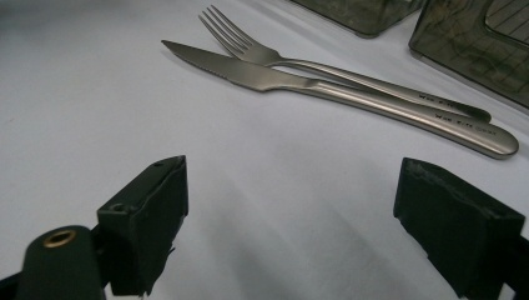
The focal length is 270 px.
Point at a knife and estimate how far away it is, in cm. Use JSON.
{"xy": [479, 135], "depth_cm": 13.7}
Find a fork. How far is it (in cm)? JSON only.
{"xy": [245, 48], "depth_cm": 20.2}
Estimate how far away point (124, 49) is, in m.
0.22
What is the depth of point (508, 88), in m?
0.15
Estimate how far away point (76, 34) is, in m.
0.24
